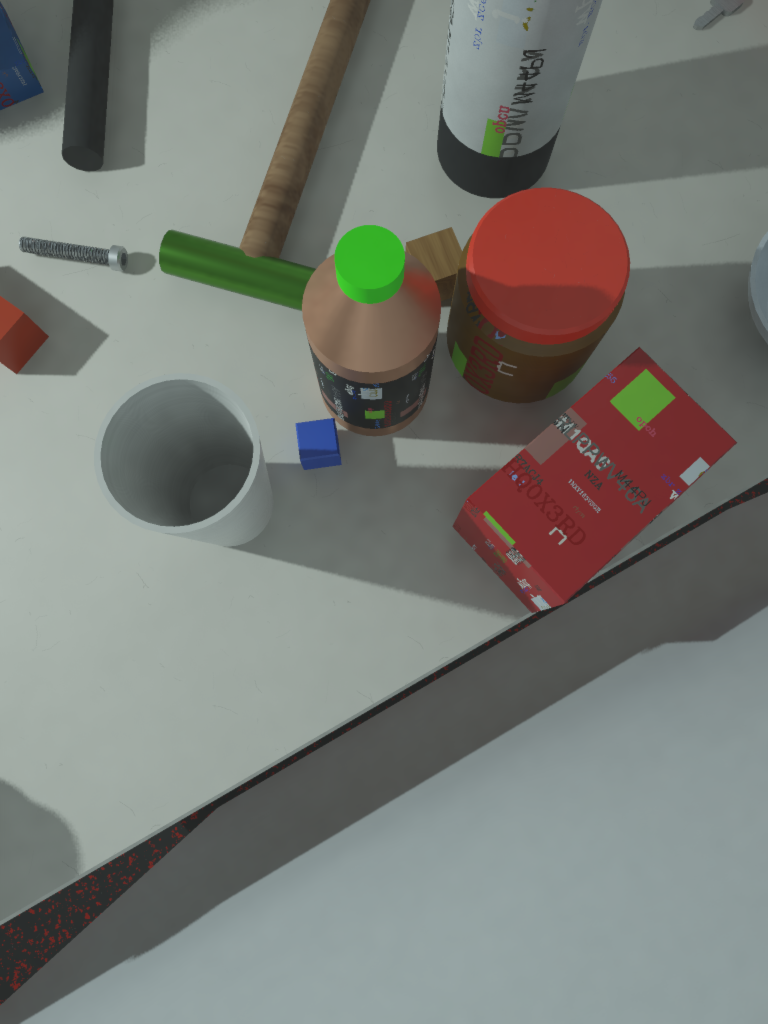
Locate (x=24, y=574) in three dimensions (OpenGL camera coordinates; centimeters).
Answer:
(-21.3, -3.7, -42.8)

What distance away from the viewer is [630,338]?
45.7 cm

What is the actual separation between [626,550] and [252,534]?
221 mm

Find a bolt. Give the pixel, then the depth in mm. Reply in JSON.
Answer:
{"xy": [77, 252], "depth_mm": 456}

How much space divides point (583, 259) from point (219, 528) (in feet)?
0.733

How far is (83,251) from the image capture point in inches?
17.93

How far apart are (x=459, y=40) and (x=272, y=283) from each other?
164 mm

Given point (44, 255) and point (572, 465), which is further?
point (44, 255)

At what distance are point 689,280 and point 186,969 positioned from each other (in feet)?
1.580

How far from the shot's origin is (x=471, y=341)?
1.300 feet

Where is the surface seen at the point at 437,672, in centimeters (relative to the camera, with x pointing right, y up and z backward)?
(9.4, -28.1, -126.7)

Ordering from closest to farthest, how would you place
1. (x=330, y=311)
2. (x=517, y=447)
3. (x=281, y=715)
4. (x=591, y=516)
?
(x=330, y=311), (x=591, y=516), (x=281, y=715), (x=517, y=447)

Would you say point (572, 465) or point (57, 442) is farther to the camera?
point (57, 442)

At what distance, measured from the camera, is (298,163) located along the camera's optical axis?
45.5cm

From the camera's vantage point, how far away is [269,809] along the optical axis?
2.558ft

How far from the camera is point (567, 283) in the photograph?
14.16 inches

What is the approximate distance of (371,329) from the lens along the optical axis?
1.078 ft

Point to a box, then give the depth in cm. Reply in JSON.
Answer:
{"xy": [591, 482], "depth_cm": 35.7}

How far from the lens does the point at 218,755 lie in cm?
40.8
